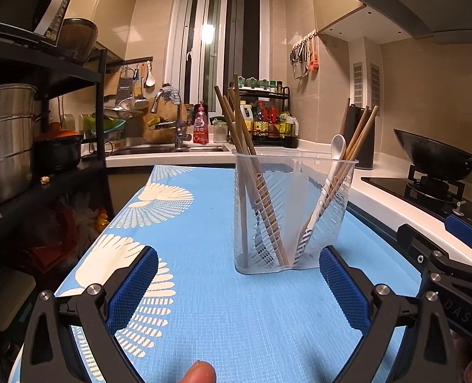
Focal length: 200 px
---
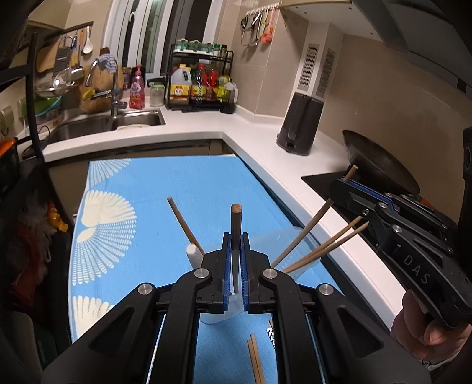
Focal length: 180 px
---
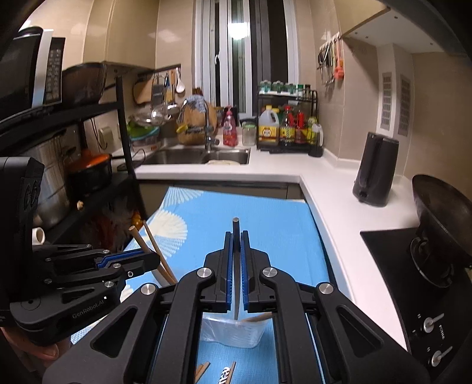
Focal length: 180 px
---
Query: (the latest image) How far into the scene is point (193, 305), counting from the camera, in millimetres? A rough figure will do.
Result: Point (193, 305) sits about 59 millimeters away.
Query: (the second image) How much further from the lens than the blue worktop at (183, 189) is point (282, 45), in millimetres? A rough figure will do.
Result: The gap is 216 millimeters.
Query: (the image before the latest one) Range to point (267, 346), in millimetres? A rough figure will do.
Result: Its depth is about 209 millimeters.
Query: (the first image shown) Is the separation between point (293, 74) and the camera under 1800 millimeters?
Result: yep
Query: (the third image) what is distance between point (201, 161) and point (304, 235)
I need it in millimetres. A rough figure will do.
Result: Looks like 740 millimeters.
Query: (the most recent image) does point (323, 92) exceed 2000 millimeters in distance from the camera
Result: nope
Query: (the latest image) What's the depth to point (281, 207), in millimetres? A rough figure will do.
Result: The depth is 593 millimeters.
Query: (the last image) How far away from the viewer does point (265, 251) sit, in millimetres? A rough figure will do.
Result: Roughly 430 millimeters.
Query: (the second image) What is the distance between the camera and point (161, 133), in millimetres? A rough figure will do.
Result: 632 millimeters or so.
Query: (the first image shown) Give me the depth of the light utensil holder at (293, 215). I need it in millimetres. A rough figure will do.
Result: Roughly 228 millimeters from the viewpoint.
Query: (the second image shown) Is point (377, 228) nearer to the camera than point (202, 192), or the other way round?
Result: Point (377, 228), I think.
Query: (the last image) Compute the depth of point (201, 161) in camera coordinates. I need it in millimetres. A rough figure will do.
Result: About 1028 millimeters.
